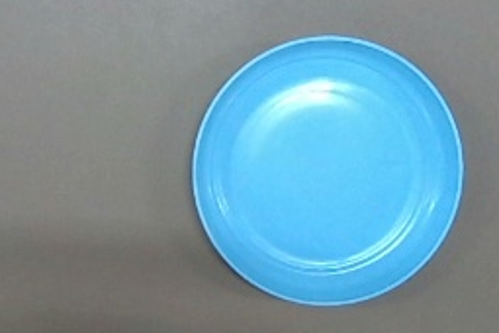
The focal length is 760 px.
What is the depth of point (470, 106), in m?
0.572
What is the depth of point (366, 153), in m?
0.563
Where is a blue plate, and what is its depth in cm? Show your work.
Position in the image: (329, 145)
Edge pixels: (194, 171), (462, 171)
Apparent size = 462 - 194 = 268 px
Real size ≈ 19.5 cm
Depth = focal length × real size / apparent size = 760 × 19.5 / 268 = 55.3 cm
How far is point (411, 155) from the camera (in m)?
0.561
